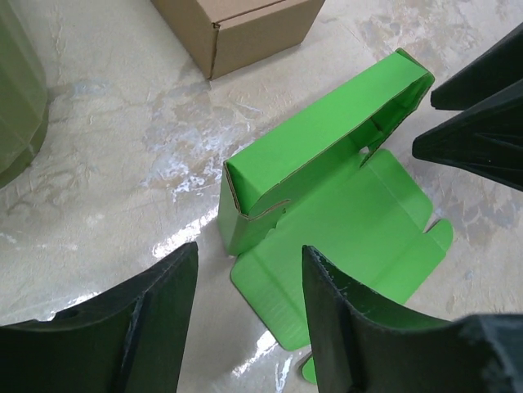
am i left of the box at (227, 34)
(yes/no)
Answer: No
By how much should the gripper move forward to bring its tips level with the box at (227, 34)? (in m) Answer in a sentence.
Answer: Along the tool axis, the box at (227, 34) sits beyond the tool tip by 0.125 meters.
